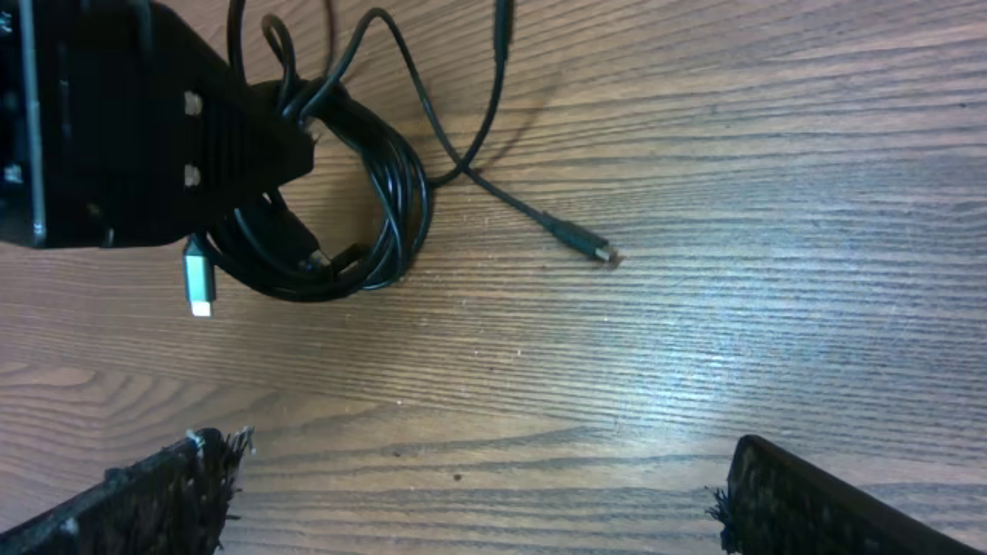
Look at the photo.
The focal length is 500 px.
[request] Forward gap along the gripper's axis between gripper tips and the small plug seen at column 193, row 255?
[reply] 11.2 centimetres
[request] Is the small plug seen at column 193, row 255 left or right of the robot hand?
[reply] Left
